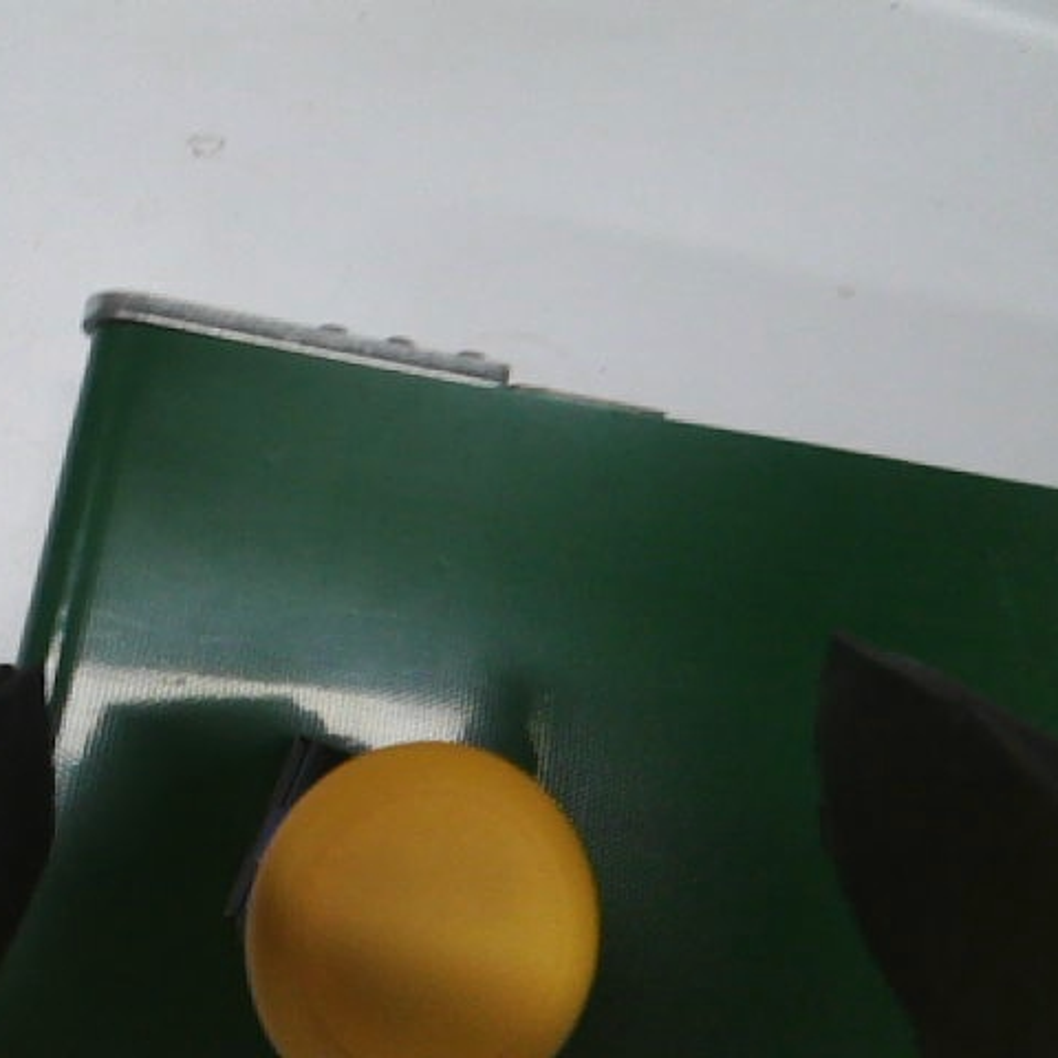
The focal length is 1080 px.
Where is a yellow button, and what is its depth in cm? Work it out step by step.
Location: (424, 913)
Edges: (250, 900), (596, 900)
Size in pixels = 596 - 250 = 346 px
Real size ≈ 3.7 cm
Distance from the camera = focal length * real size / size in pixels = 1080 * 3.7 / 346 = 11.5 cm
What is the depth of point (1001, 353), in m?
0.301
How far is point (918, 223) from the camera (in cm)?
31.0
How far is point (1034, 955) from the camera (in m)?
0.073
